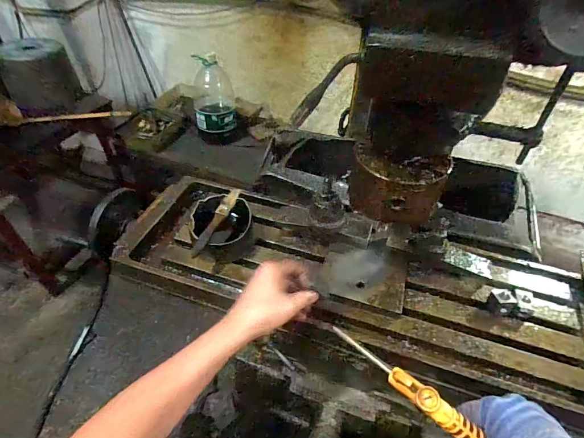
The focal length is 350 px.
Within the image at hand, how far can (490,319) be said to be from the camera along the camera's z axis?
508 millimetres

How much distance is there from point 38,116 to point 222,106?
688mm

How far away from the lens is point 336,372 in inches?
24.62

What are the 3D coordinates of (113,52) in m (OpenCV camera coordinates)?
(-0.964, -0.902, 1.876)

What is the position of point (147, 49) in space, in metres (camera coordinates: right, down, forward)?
(-0.792, -0.929, 1.906)

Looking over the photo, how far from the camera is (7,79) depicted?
3.855 ft

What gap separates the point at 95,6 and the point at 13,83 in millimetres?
897

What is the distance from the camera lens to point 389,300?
51.0 centimetres

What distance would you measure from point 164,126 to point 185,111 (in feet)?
0.500

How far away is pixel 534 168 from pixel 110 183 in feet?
6.474

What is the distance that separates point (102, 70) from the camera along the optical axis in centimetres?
190.2

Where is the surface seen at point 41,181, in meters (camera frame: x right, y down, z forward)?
(-0.826, -0.123, 1.144)

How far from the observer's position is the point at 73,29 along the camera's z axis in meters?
1.851

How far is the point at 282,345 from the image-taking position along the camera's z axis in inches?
24.59

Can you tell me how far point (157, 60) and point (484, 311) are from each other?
2056 mm

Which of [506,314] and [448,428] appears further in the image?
[506,314]

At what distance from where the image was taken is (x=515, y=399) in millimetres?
295

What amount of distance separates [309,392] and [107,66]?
2006mm

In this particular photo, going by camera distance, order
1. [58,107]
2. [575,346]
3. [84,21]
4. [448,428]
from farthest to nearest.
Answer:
[84,21]
[58,107]
[575,346]
[448,428]

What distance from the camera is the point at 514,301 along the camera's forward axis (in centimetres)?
51.0

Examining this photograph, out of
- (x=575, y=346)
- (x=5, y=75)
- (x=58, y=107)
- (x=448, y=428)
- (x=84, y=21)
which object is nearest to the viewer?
(x=448, y=428)

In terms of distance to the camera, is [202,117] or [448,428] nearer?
[448,428]

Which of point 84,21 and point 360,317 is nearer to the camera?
point 360,317
